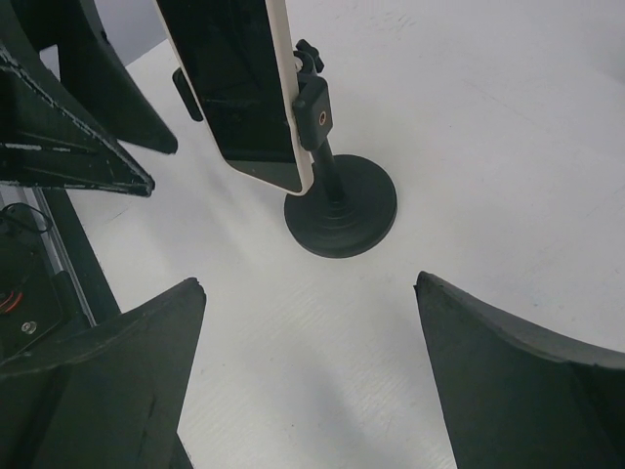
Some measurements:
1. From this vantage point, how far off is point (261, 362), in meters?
0.336 metres
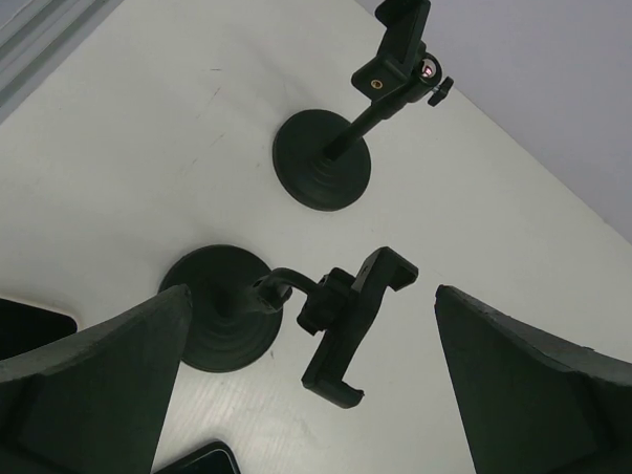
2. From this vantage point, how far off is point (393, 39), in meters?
0.280 metres
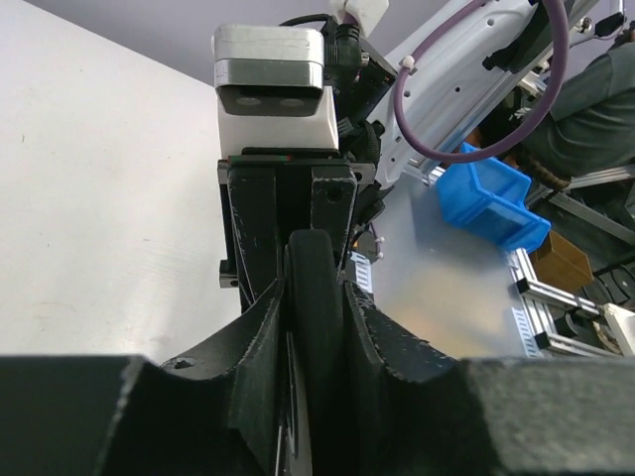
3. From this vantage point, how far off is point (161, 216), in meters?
0.515 metres
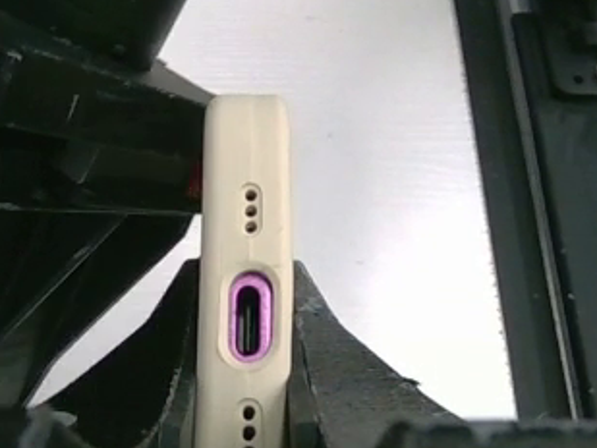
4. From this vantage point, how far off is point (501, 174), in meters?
0.436 metres
